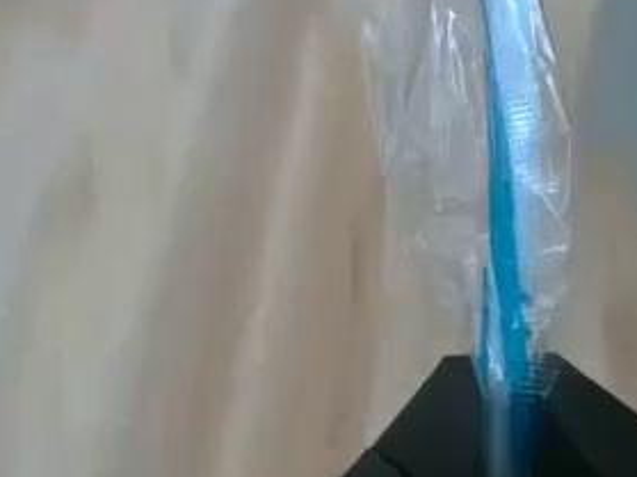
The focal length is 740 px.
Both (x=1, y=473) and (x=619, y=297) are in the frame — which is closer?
(x=1, y=473)

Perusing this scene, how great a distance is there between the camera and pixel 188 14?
0.353m

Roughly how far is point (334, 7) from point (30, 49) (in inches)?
5.28

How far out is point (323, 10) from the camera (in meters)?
0.357

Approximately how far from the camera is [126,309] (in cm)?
26.5

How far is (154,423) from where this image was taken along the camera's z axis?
0.241 meters

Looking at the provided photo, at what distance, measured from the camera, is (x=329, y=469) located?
0.757 feet

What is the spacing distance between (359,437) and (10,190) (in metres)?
0.161

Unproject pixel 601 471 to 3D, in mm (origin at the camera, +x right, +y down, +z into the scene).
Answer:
(26, 22, 66)

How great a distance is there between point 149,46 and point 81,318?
13.6cm

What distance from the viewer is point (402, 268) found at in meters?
0.272

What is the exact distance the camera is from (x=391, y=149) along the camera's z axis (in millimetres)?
306

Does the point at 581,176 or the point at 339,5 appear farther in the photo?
the point at 339,5

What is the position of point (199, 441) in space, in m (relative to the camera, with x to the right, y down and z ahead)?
(-0.036, 0.063, 0.237)

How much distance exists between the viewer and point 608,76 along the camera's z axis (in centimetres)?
33.3

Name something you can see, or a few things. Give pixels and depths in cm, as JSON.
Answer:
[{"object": "wrapped toothbrush", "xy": [501, 370], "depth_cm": 9.6}]

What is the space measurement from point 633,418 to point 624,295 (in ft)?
0.663
